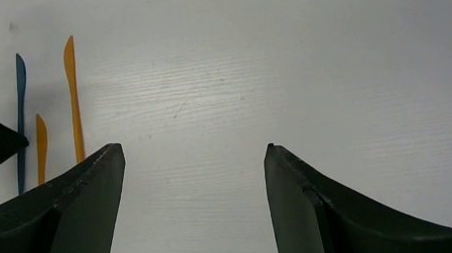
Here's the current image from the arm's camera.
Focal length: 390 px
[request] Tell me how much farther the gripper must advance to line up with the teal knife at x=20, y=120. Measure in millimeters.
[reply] 215 millimeters.
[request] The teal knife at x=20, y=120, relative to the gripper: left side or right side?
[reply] Left.
